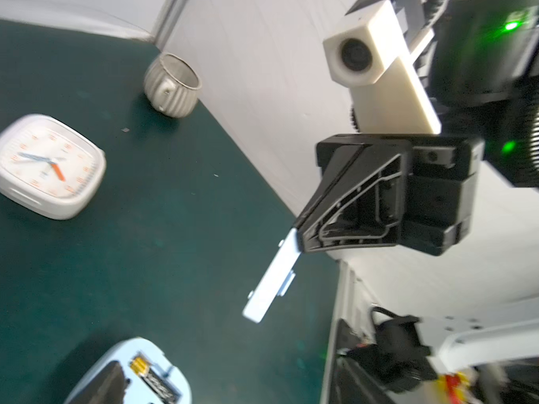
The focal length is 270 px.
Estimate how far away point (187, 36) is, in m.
0.640
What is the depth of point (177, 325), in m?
0.317
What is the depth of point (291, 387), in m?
0.383
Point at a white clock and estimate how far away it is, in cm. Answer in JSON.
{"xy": [46, 166], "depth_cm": 26.8}
